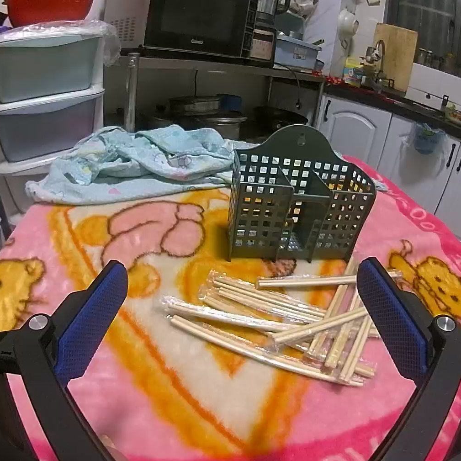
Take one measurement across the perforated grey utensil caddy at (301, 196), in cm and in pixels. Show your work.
Physical size ≈ 17.5 cm
Edges: (301, 259), (303, 125)
Apparent size = √((303 - 301)² + (259 - 125)²) = 134 px
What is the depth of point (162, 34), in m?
0.691
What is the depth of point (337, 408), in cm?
17.4
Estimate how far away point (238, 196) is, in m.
0.307
